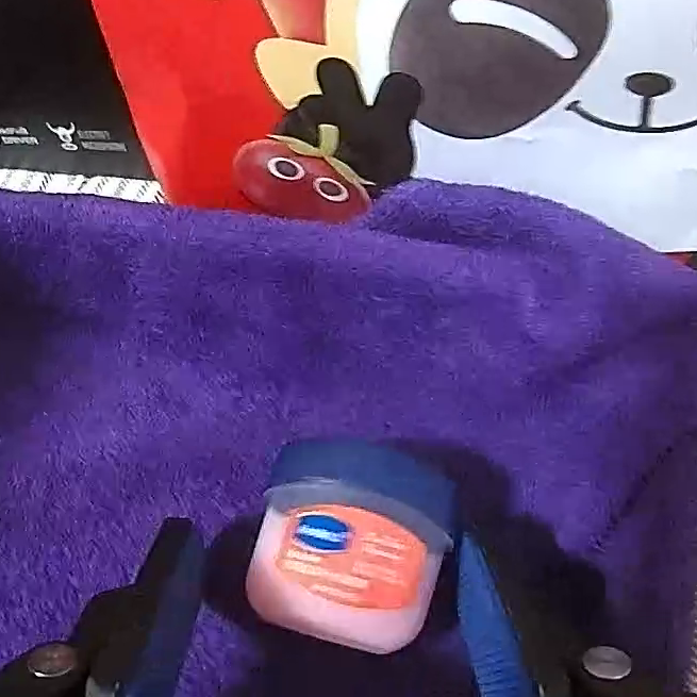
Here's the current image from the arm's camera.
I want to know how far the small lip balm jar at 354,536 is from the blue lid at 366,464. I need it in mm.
Approximately 13 mm

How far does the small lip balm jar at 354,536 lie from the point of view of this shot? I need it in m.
Approximately 0.11 m

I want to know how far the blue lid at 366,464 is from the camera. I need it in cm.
Approximately 12 cm

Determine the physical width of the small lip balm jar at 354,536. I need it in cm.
Approximately 3 cm

